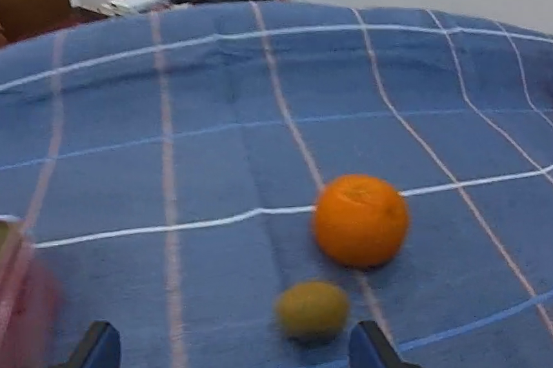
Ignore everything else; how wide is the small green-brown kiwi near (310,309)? 2.9 centimetres.
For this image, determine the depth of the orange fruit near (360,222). 16.9 centimetres.
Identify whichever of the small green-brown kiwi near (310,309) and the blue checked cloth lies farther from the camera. The blue checked cloth.
